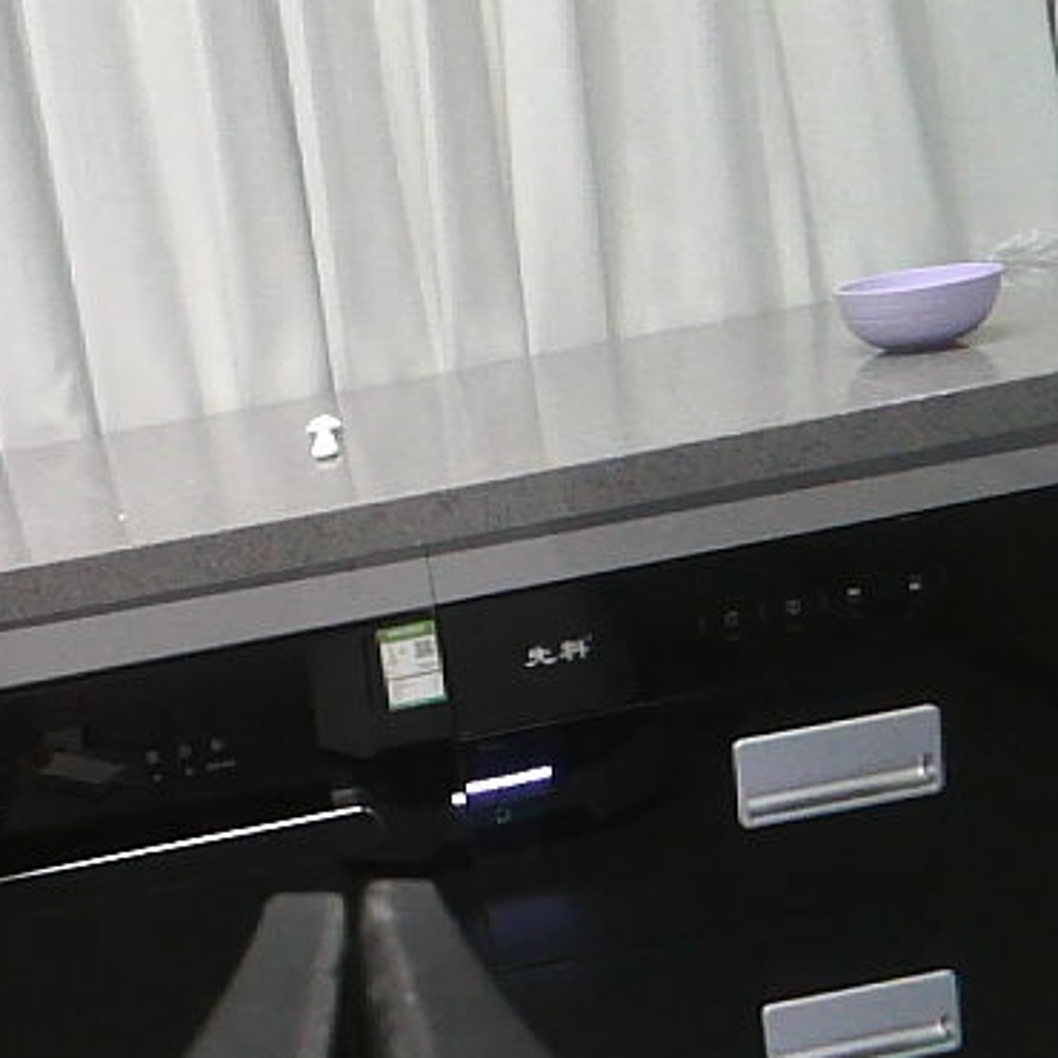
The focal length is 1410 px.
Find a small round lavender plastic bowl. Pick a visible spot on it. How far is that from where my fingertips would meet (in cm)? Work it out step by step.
Where the fingertips would meet: at (346, 978), depth ≈ 12.0 cm
Small round lavender plastic bowl: at (905, 313), depth ≈ 121.3 cm
Ahead = object depth - fingertip depth = 121.3 - 12.0 = 109.3 cm
Right of the fingertips ≈ 47.9 cm
Down from the fingertips ≈ -29.8 cm
Distance = √(ahead² + right² + down²) = √(109.3² + 47.9² + (-29.8)²) = 123.0 cm
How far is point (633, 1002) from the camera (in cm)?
113.5
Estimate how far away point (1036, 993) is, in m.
1.17
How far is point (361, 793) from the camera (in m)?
1.07
